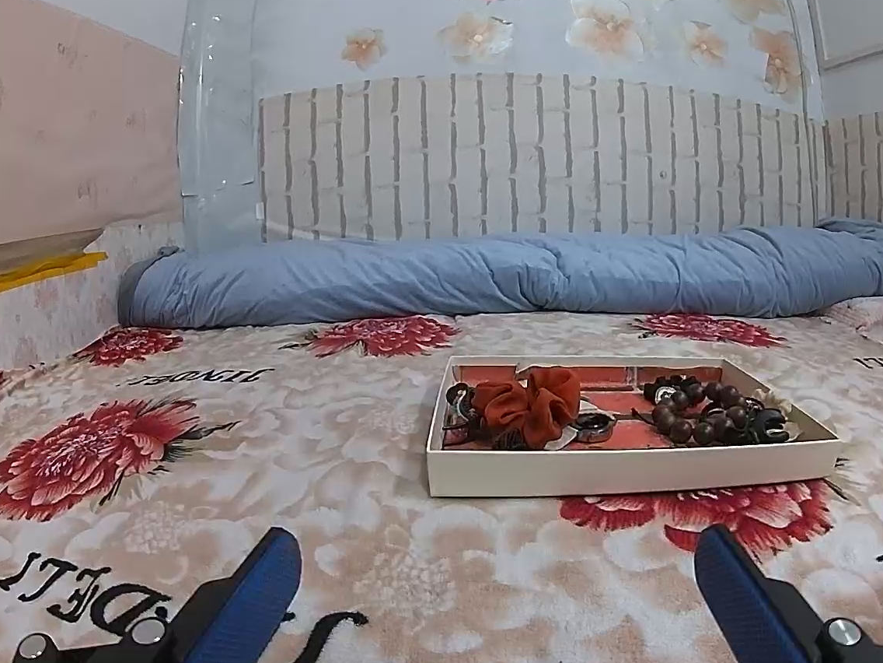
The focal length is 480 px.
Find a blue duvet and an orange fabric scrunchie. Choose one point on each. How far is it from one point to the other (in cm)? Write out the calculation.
Blue duvet: at (743, 271), depth ≈ 92.2 cm
Orange fabric scrunchie: at (544, 405), depth ≈ 35.2 cm
Gap in the image plane ≈ 57.6 cm
Depth gap = 92.2 − 35.2 = 57.0 cm
Total distance = √(gap in the image plane² + depth gap²) = √(57.6² + 57.0²) = 81.0 cm
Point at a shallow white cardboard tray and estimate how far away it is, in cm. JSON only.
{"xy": [454, 471], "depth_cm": 31.5}
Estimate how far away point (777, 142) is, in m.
1.211
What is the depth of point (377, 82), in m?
1.123
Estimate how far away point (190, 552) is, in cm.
24.9
